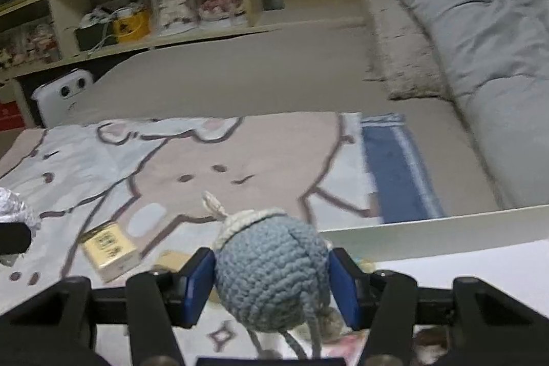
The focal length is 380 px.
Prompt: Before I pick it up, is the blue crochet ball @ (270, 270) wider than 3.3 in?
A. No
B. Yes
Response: A.

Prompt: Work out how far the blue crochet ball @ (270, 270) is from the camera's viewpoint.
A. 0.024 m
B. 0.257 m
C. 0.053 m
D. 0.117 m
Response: D.

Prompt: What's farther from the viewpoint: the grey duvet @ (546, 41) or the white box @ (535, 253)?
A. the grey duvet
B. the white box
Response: A.

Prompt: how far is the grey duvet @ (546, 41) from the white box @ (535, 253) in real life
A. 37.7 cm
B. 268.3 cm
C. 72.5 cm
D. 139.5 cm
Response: A.

